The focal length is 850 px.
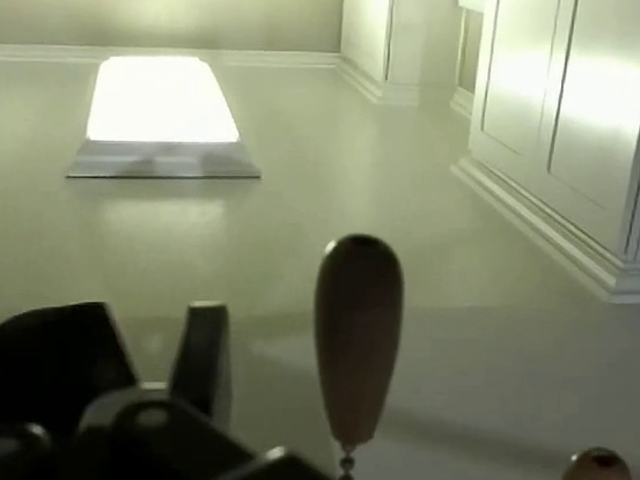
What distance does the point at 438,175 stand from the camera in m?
2.813

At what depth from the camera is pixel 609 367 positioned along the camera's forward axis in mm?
1544

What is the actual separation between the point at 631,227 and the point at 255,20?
301.9 cm

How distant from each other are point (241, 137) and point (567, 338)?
5.026 feet

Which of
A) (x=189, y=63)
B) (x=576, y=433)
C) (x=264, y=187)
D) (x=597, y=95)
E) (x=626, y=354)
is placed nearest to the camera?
(x=576, y=433)

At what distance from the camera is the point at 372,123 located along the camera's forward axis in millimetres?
3444

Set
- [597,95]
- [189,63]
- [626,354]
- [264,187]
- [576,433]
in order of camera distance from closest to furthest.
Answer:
[576,433] < [626,354] < [597,95] < [264,187] < [189,63]

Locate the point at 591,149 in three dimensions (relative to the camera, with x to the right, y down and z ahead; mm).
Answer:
(640, -212, 2016)

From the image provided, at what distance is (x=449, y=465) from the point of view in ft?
3.986

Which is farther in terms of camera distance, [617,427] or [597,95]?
[597,95]

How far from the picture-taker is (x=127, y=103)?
313.5cm

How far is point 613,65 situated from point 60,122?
6.613 feet

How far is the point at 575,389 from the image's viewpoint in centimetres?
145.8

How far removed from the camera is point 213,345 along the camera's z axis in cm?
14.2

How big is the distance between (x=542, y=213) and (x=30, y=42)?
9.868 feet

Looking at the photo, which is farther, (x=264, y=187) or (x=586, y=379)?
(x=264, y=187)

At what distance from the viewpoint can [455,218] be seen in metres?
2.402

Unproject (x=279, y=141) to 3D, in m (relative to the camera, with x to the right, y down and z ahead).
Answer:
(-0.146, -0.353, 3.058)

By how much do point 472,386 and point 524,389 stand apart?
0.090 metres

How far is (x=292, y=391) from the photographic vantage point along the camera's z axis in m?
1.444

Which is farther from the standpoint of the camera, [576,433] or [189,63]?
[189,63]

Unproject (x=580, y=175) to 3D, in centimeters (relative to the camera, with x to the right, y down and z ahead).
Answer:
(62.8, -15.6, 206.5)

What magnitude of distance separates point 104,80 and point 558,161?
2.003 meters
